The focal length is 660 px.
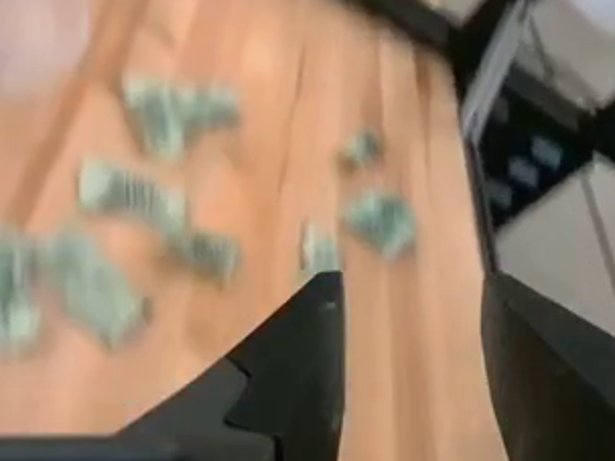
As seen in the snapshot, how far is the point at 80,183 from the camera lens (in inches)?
13.82

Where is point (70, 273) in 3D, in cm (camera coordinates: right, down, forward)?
(-11.1, 1.9, 32.0)

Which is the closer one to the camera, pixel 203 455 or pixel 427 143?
pixel 203 455

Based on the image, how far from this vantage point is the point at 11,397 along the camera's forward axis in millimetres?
281

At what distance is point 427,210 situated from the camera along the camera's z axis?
51.8cm

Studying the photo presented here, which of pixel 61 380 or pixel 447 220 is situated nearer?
pixel 61 380

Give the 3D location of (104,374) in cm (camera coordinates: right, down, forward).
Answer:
(-9.0, 6.4, 30.7)

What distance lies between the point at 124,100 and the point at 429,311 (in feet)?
0.79

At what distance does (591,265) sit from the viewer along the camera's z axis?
81.79 inches

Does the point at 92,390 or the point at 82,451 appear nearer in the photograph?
the point at 82,451

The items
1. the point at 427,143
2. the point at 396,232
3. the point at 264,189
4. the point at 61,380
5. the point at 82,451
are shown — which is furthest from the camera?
the point at 427,143

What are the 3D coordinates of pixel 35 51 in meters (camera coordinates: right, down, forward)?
(-0.157, -0.104, 0.387)

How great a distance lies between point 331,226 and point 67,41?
202 mm

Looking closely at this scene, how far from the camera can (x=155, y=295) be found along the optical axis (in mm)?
343

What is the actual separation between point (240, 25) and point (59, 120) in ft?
0.64

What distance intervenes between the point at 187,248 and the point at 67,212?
6.4 centimetres

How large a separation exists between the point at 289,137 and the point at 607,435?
16.58 inches

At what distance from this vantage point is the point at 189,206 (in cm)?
38.6

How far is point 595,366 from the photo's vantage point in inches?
2.81

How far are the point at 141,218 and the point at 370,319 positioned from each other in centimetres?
15.4

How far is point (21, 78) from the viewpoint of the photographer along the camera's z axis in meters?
0.37

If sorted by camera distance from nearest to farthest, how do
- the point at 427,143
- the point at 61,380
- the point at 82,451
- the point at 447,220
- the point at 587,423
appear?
1. the point at 82,451
2. the point at 587,423
3. the point at 61,380
4. the point at 447,220
5. the point at 427,143

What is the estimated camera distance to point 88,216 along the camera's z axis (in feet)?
1.14
